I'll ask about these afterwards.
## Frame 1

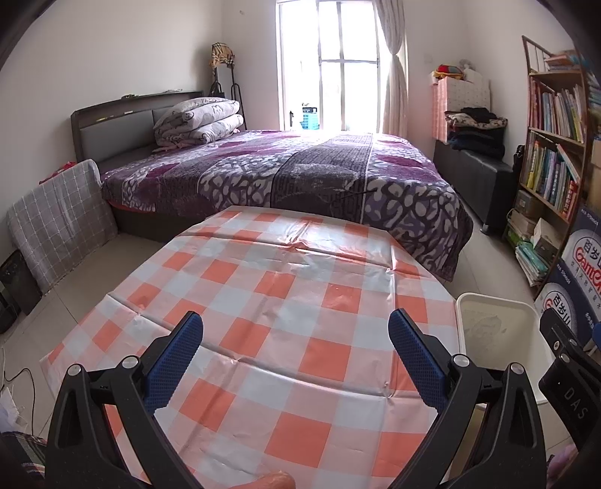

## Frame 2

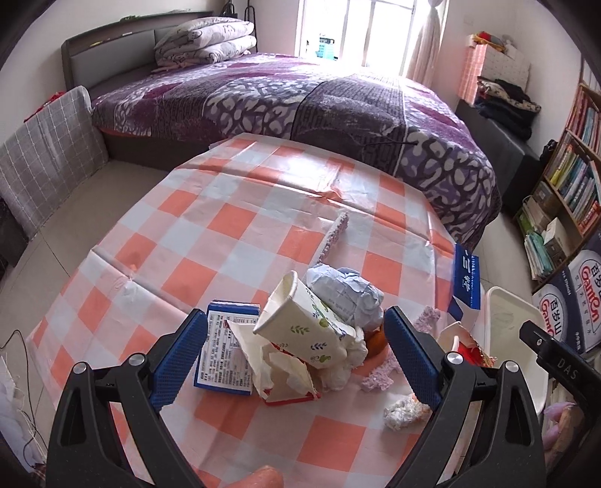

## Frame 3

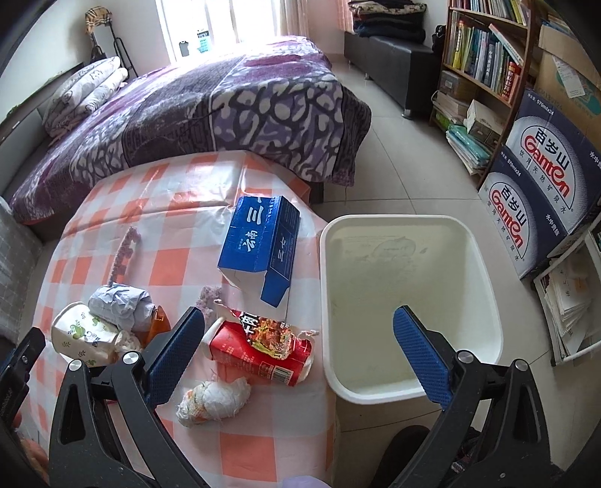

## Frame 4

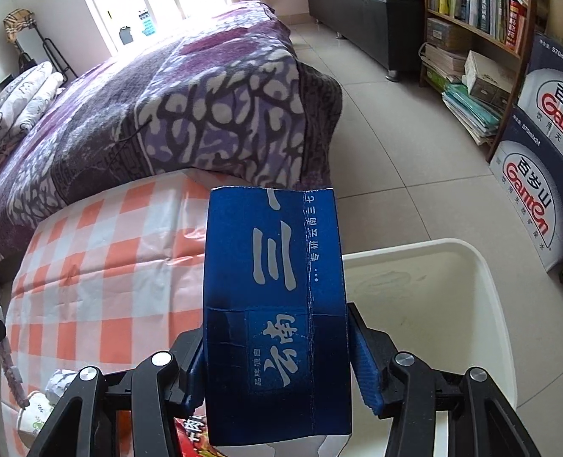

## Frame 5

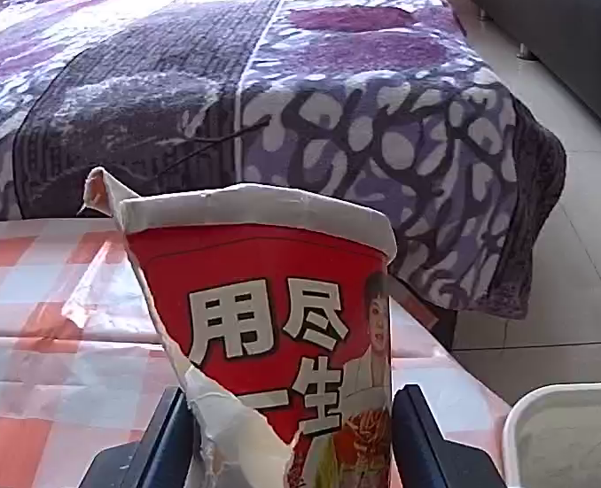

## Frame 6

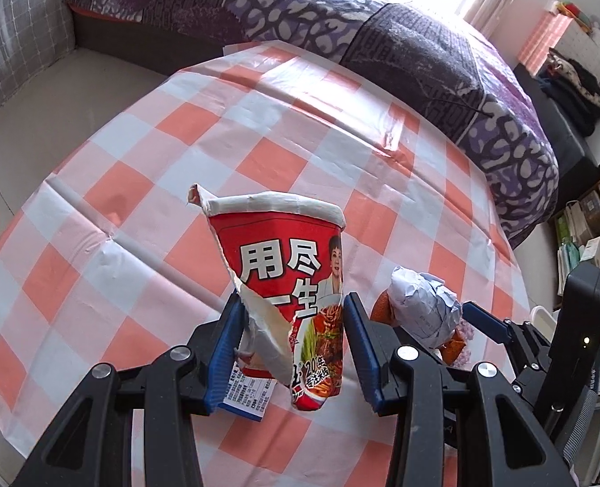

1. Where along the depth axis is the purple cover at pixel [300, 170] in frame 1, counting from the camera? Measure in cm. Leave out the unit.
64.7
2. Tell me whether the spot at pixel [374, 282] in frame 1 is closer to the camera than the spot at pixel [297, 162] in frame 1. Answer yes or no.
Yes.
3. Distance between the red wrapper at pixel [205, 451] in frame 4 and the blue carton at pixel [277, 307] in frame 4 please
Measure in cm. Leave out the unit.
14.4
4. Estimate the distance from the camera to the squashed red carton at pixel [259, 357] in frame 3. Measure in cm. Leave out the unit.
17.1
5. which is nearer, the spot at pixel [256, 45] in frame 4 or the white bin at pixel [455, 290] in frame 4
white bin at pixel [455, 290] in frame 4
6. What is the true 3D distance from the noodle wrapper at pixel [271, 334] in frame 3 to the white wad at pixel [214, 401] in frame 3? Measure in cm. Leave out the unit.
8.4
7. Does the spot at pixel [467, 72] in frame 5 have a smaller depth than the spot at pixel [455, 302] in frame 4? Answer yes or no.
No.
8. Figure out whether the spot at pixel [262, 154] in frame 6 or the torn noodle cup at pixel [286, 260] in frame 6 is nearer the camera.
torn noodle cup at pixel [286, 260] in frame 6
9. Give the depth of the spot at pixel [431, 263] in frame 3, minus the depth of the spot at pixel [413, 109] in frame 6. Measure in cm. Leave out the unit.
-6.8
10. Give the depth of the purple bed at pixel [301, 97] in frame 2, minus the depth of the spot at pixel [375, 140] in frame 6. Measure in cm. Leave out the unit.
13.4
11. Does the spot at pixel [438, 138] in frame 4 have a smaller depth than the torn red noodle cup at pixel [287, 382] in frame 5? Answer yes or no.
No.
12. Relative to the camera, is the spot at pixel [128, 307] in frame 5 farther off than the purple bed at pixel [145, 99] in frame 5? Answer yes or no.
No.
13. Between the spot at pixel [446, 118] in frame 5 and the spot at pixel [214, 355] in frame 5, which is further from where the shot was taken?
spot at pixel [446, 118] in frame 5
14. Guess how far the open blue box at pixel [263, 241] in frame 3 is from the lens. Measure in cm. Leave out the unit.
24.0
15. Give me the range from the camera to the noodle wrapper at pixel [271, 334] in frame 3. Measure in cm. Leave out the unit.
17.9
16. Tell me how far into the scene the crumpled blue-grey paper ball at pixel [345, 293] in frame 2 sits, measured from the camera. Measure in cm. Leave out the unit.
19.8
